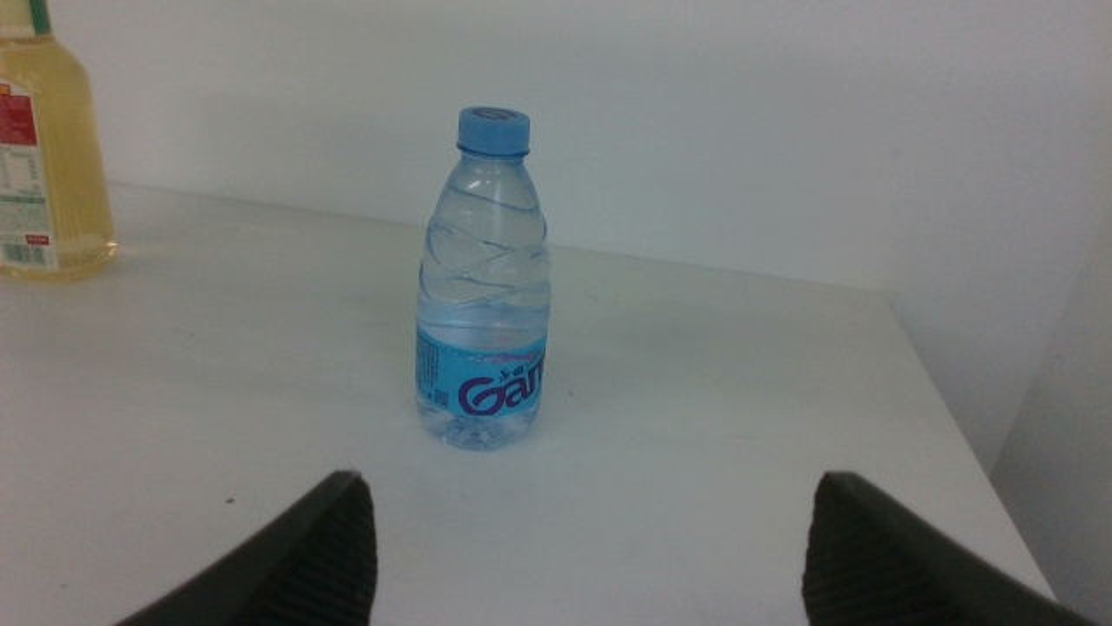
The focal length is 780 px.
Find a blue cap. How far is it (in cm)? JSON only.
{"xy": [492, 127], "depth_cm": 34.7}
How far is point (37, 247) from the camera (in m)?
0.496
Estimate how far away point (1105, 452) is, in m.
0.572
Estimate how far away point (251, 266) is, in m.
0.572
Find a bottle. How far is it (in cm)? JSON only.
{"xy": [483, 263], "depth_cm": 36.2}
